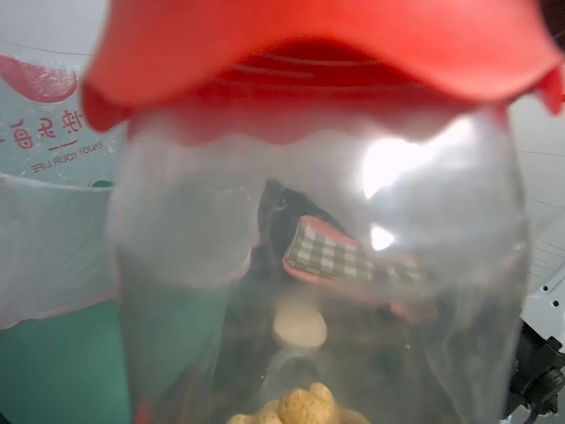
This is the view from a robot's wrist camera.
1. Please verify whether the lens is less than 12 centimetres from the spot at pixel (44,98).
no
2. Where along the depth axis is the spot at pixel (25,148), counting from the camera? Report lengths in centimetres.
roughly 27.8 centimetres
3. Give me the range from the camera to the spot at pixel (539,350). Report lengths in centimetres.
roughly 31.9 centimetres
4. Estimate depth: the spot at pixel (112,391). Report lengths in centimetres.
roughly 23.2 centimetres
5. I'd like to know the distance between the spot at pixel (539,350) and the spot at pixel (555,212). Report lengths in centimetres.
roughly 35.4 centimetres
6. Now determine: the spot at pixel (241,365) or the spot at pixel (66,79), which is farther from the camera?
the spot at pixel (66,79)
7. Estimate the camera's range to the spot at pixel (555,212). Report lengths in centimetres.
roughly 54.1 centimetres
